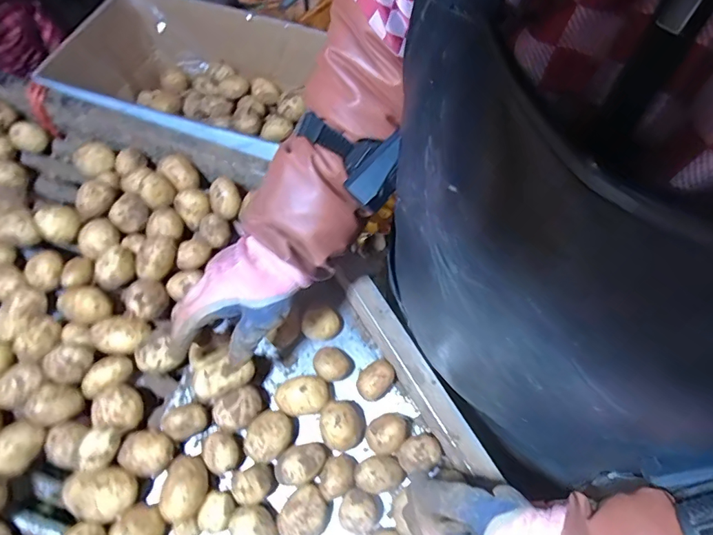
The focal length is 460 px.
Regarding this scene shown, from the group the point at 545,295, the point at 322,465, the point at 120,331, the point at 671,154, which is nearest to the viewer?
the point at 671,154

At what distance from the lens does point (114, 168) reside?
0.642 m

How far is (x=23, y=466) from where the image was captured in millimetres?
475

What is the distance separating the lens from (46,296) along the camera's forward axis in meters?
0.553

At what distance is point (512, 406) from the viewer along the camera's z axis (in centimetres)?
32.4

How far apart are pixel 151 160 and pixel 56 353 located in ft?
0.966

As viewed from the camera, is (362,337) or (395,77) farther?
(362,337)

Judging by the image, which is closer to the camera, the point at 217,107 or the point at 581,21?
the point at 581,21

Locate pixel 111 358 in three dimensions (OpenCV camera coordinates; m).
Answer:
(-0.259, 0.097, 0.509)

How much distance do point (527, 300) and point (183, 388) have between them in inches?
17.37

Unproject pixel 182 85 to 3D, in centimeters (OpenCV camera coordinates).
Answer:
(-34.6, -36.6, 94.8)

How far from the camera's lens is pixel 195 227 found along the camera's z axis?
61.5 cm

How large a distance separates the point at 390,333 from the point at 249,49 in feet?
2.081

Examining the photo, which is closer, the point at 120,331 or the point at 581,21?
the point at 581,21

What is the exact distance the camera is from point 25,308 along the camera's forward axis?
537 millimetres

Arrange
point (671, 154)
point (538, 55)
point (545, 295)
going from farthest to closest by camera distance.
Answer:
point (545, 295), point (538, 55), point (671, 154)

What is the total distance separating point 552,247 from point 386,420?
13.92 inches

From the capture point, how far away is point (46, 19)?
2.797 feet

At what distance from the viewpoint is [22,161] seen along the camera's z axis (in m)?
0.667

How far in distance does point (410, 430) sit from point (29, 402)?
38.6 centimetres

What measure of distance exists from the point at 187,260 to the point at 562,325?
1.584 ft

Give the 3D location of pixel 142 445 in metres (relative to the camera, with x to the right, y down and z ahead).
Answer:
(-0.207, 0.174, 0.464)

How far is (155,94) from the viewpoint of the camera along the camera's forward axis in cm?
91.1
